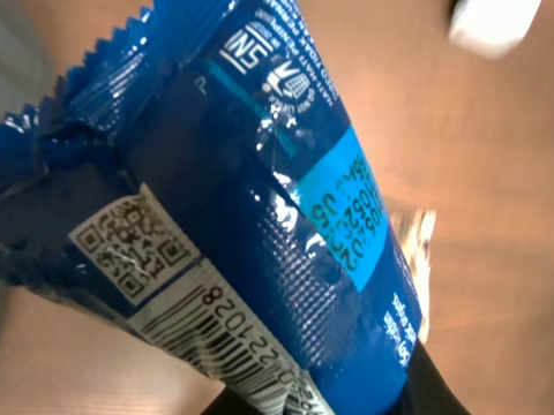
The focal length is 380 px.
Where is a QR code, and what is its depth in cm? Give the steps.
Position in the image: (133, 241)
Opposite edges: (104, 208), (164, 281)
Size in pixels = sqrt((164 - 104)**2 + (281 - 208)**2) = 94 px
Real size ~ 1.3 cm
Distance from the camera = focal length * real size / size in pixels = 380 * 1.3 / 94 = 5.3 cm
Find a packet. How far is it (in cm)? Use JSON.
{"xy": [171, 201], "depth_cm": 5.3}
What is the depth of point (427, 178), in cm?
49.7
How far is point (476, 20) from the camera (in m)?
0.47
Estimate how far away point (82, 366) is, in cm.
38.8
